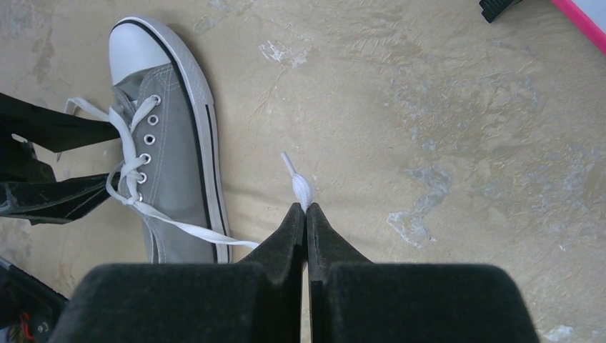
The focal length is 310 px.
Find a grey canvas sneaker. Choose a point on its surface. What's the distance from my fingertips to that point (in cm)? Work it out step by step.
Where the fingertips would meet: at (305, 208), depth ≈ 15.0 cm
Grey canvas sneaker: at (161, 116), depth ≈ 25.6 cm
Forward = object depth - fingertip depth = 25.6 - 15.0 = 10.6 cm
Right of the fingertips ≈ -12.1 cm
Down from the fingertips ≈ -6.5 cm
Straight-line distance = √(forward² + right² + down²) = √(10.6² + (-12.1)² + (-6.5)²) = 17.3 cm
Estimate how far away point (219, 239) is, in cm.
26.8
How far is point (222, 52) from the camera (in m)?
0.272
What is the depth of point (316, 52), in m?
0.238
